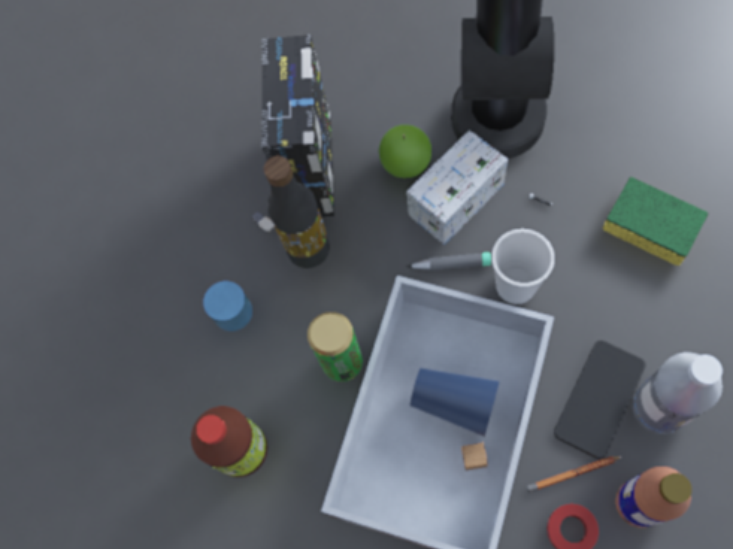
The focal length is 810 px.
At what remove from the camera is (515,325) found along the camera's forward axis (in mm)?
1034

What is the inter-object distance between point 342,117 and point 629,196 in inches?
16.74

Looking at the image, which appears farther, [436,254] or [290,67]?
[436,254]

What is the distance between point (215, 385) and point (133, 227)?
0.882 feet

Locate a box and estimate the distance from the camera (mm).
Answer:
(297,115), 968 mm

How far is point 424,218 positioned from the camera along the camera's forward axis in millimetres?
1089

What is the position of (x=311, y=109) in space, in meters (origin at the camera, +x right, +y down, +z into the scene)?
(-0.066, -0.197, 0.969)

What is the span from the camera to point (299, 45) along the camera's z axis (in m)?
1.004

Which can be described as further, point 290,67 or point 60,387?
point 60,387

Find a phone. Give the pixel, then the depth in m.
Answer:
(599, 399), 1.008 m

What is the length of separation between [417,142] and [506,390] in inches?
13.86

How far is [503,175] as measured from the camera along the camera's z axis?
3.618 feet

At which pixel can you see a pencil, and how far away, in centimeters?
(572,473), 97.8 centimeters

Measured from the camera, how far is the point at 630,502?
896mm

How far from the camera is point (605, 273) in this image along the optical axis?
3.527 ft

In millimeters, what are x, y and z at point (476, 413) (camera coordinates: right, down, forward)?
(131, 166, 955)

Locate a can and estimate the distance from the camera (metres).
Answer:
(335,346), 0.931 metres

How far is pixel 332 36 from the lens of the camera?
1.251 meters

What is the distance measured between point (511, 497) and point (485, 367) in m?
0.165

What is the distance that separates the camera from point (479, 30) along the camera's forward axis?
988 millimetres
